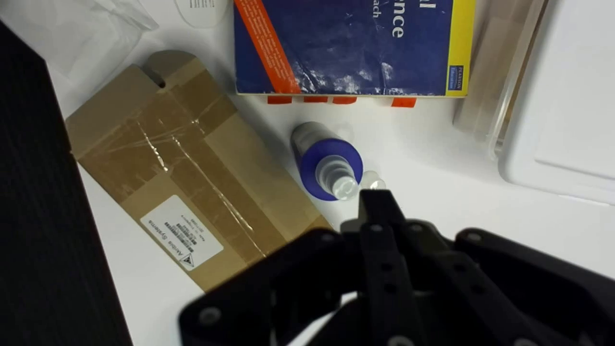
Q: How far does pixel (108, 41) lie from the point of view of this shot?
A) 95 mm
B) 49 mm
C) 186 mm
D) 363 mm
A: D
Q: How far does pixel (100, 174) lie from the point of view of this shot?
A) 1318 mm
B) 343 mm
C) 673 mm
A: B
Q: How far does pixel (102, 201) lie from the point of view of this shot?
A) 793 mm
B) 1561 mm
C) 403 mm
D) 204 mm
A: C
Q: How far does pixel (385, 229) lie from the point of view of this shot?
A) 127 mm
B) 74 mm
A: A
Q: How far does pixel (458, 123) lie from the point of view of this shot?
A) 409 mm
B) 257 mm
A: A
